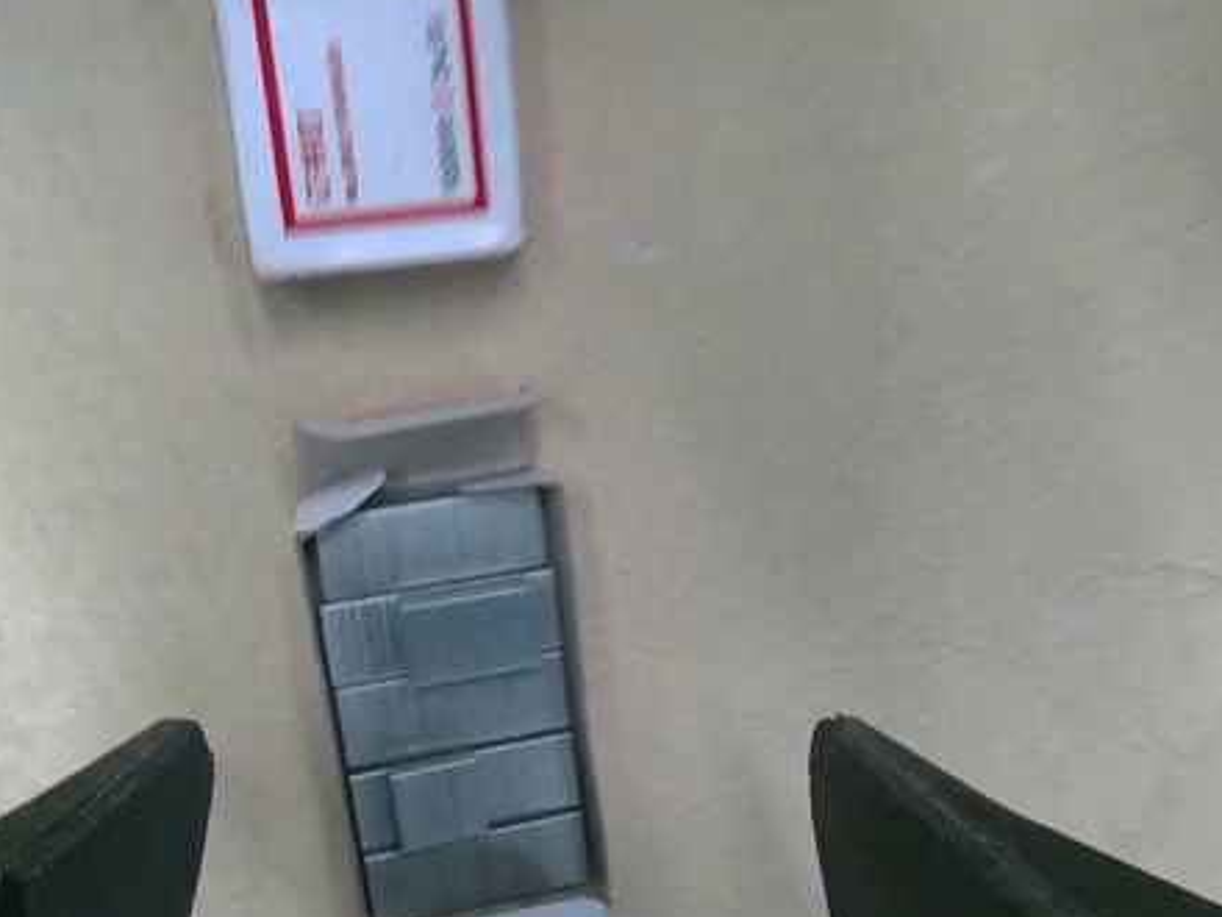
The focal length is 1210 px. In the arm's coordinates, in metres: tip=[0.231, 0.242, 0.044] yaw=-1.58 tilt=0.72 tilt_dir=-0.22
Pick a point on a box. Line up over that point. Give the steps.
Box: at (426, 521)
Going straight down, the gripper lands at: (469, 678)
Offset right in the image ~ -0.005 m
Offset up in the image ~ 0.023 m
Image right, in the arm's axes = (cos(yaw), sin(yaw)) = (cos(-1.58), sin(-1.58)) = (-0.009, -1.000)
Image up, in the arm's axes = (-sin(yaw), cos(yaw)) = (1.000, -0.009)
Move = offset right * image right + offset up * image up = -0.005 * (-0.009, -1.000) + 0.023 * (1.000, -0.009) = (0.023, 0.005) m
New position = tip + move = (0.231, 0.242) + (0.023, 0.005) = (0.254, 0.247) m
Length of the move = sqrt(0.023**2 + 0.005**2) = 0.024 m
Lined up to begin with (within 0.02 m)? 0.024 >= 0.02, so no
